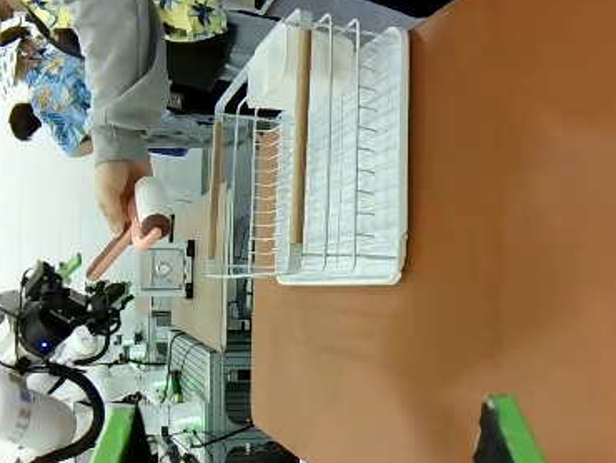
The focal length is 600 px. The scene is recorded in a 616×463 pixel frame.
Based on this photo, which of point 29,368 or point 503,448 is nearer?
point 503,448

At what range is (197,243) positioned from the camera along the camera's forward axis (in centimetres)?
223.9

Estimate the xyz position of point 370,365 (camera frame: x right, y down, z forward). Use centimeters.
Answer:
(8.3, 17.9, 78.8)

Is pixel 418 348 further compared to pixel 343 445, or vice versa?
pixel 343 445

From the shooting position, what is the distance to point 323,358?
93.7cm

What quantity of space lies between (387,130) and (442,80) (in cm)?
13.0

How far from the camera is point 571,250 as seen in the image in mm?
459

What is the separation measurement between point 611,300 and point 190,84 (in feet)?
5.44

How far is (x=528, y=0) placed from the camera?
0.53m

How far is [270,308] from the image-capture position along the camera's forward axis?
122.2 cm

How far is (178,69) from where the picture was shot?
182.4 cm

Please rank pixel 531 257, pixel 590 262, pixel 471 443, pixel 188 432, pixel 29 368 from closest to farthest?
pixel 590 262, pixel 531 257, pixel 471 443, pixel 29 368, pixel 188 432

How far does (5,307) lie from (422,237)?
620 millimetres

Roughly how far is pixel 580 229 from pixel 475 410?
0.22 m

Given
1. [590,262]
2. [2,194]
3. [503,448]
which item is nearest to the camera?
[503,448]

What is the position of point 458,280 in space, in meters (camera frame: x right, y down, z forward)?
(0.157, 0.050, 0.615)

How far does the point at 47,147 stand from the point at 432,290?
341.9 cm

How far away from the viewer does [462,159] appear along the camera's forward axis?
0.62 metres

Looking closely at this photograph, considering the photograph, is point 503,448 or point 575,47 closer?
point 503,448

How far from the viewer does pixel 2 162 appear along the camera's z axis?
3388 millimetres

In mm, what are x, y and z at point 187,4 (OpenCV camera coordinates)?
(-366, -692, 1721)

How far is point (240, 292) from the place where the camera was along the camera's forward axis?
2.00 m

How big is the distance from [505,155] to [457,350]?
8.11 inches
